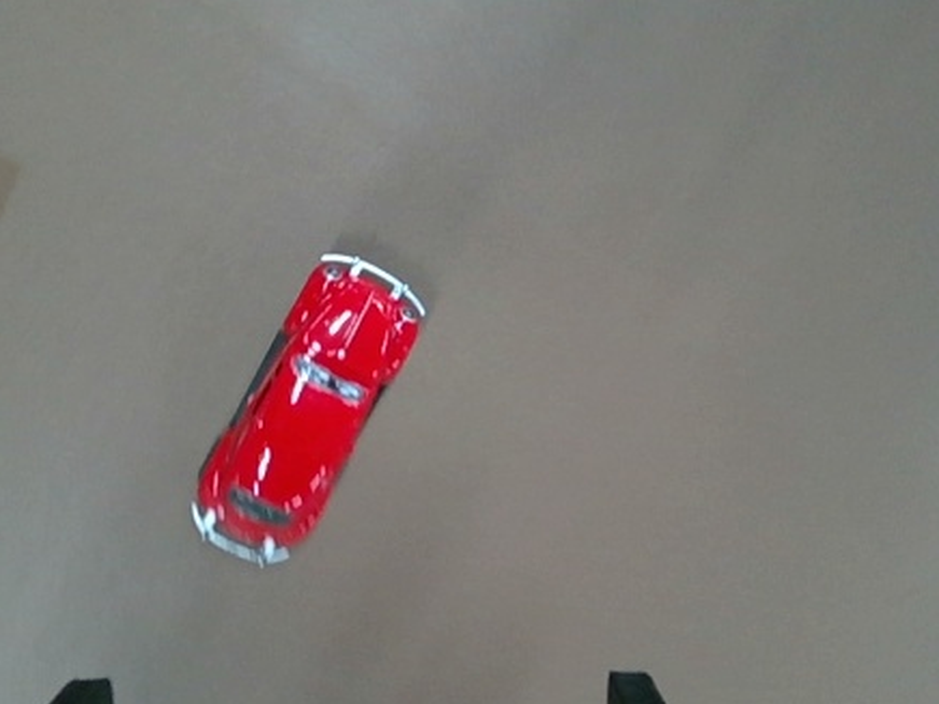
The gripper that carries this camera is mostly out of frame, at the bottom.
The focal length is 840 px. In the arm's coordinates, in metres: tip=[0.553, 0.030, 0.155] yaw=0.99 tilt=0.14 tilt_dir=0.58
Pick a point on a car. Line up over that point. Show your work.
Car: pixel (270, 474)
Spot straight below the gripper: (338, 478)
Offset right in the image ≈ -0.024 m
Offset up in the image ≈ 0.011 m
Image right, in the arm's axes = (cos(yaw), sin(yaw)) = (cos(0.99), sin(0.99)) = (0.549, 0.836)
Image up, in the arm's axes = (-sin(yaw), cos(yaw)) = (-0.836, 0.549)
Move = offset right · image right + offset up · image up = -0.024 · (0.549, 0.836) + 0.011 · (-0.836, 0.549) = (-0.022, -0.014) m
Target = tip + move = (0.553, 0.030) + (-0.022, -0.014) = (0.531, 0.016) m
Length of the move = √((-0.022)² + (-0.014)²) = 0.026 m
Lined up to begin with (within 0.02 m)? 0.026 ≥ 0.02, so no
